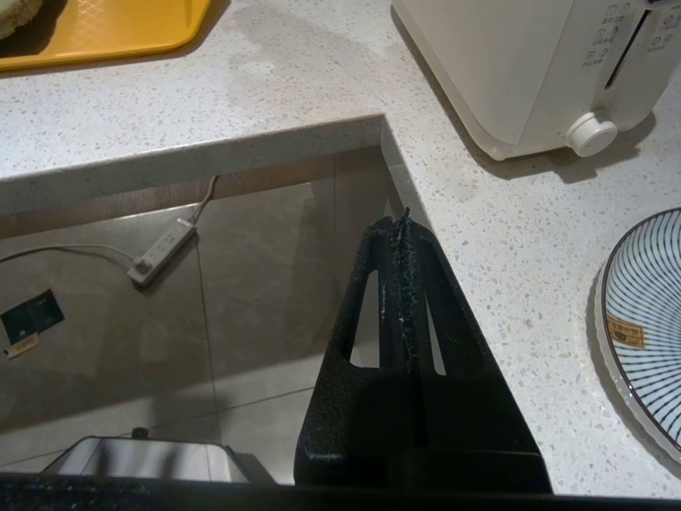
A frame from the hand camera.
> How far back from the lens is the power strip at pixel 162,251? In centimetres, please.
About 125.9 cm from the camera.
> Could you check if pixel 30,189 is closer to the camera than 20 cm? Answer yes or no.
No
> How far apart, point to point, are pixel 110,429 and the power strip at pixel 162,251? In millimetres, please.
They're about 460 mm apart.
